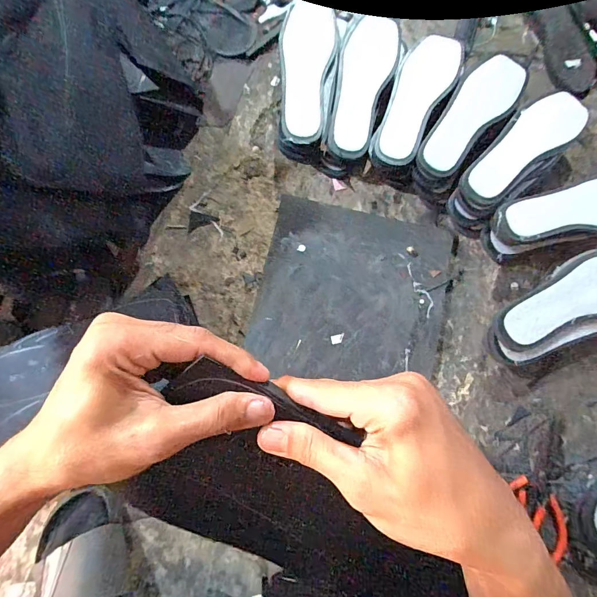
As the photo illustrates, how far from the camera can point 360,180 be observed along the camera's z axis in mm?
635

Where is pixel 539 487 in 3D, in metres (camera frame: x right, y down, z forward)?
(0.340, 0.267, 0.514)

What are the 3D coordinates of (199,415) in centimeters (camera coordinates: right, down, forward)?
(-5.1, 6.0, 18.8)

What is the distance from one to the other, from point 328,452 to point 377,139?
20.73 inches

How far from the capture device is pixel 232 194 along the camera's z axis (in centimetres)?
61.3

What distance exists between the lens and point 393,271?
0.590 m

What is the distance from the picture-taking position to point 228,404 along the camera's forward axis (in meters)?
0.193

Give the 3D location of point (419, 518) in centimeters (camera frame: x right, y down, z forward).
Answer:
(5.7, 10.4, 17.1)

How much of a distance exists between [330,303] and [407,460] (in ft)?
1.346

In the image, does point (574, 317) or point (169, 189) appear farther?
point (169, 189)

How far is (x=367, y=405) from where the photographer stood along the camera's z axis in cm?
18.8

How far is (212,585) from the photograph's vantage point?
0.480 m

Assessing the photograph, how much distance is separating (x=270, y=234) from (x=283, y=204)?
0.055 metres

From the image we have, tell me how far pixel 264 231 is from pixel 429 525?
0.507m

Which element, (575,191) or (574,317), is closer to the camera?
(574,317)

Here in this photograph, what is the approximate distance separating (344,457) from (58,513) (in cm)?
49.1

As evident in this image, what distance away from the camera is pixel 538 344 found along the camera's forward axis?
1.701ft

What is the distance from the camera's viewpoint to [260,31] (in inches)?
25.92

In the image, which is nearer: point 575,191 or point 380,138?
point 380,138

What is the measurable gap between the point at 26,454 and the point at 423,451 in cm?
19.3

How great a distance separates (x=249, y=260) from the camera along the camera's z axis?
0.599 meters
